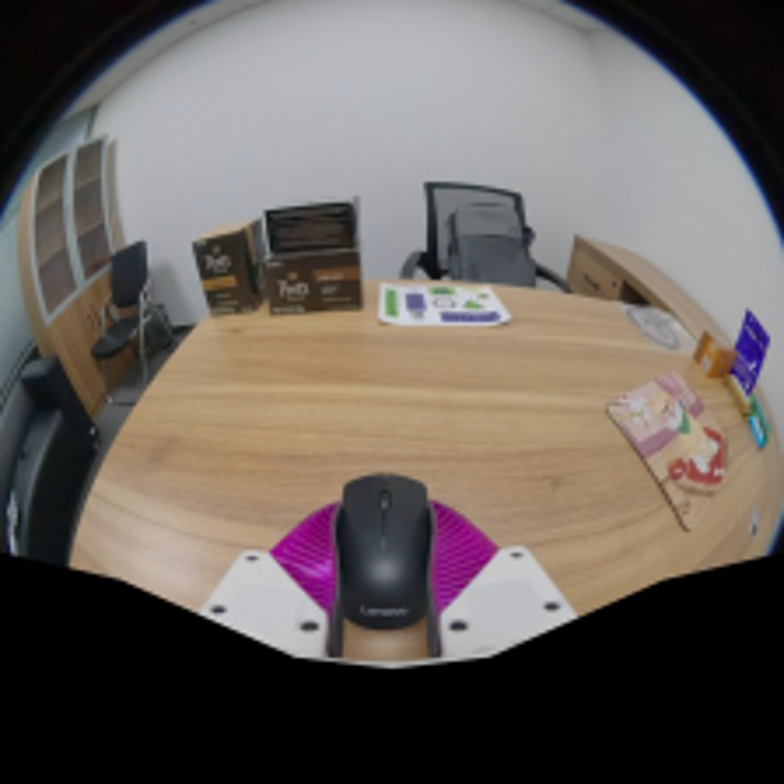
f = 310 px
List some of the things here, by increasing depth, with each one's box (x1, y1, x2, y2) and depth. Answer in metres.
dark brown box: [192, 220, 266, 315]; 0.398 m
dark brown box: [262, 248, 364, 315]; 0.416 m
white paper sheet: [378, 284, 511, 326]; 0.474 m
black office chair: [399, 182, 570, 294]; 0.978 m
black backpack: [448, 203, 536, 287]; 0.980 m

